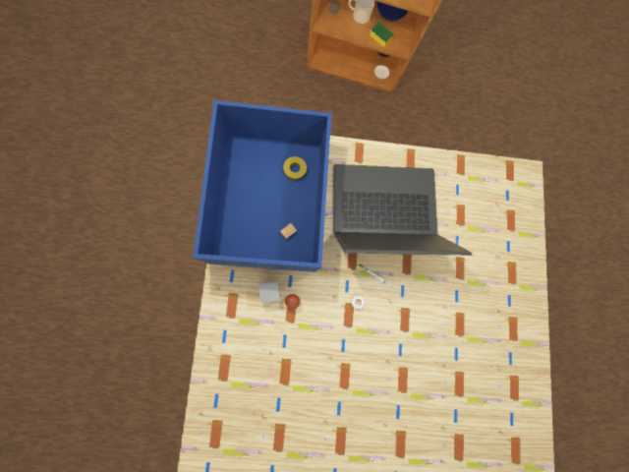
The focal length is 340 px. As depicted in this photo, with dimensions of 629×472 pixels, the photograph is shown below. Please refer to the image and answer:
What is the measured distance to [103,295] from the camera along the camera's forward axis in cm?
161.0

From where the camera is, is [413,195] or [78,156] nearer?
[413,195]

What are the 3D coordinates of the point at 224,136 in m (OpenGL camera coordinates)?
(-0.257, 0.285, -0.961)

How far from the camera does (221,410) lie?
0.883 metres

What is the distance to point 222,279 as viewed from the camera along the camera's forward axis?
94.1 cm

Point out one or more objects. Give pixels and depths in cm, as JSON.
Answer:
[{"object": "cube", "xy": [269, 292], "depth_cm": 89.7}, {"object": "laptop", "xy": [387, 211], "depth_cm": 100.4}]

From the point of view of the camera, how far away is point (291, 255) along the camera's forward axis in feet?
3.171

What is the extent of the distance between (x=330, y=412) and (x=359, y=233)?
49.4cm

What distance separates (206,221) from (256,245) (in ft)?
0.560

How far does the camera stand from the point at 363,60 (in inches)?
76.42

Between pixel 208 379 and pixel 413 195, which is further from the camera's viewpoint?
pixel 413 195

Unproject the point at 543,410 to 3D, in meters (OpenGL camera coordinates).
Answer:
(0.654, -0.497, -0.958)

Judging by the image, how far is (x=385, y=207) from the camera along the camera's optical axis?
1.006m

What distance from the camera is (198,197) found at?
173.2cm

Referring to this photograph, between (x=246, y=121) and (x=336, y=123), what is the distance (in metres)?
1.046

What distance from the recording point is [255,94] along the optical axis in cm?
185.7

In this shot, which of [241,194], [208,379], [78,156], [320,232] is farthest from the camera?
[78,156]

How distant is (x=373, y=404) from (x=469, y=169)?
2.497 ft
